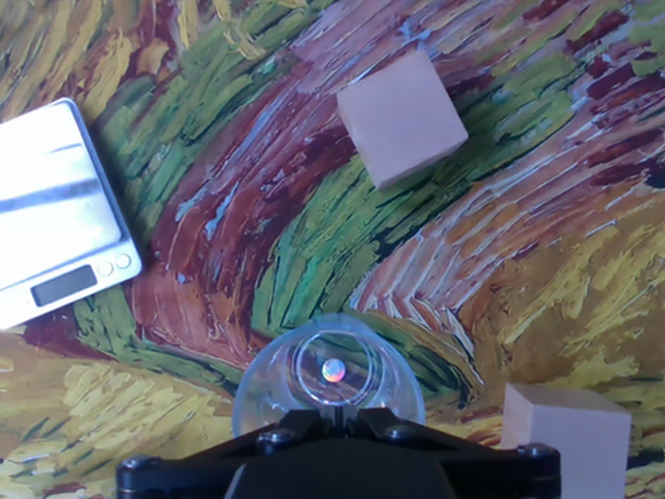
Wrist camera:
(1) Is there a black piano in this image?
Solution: no
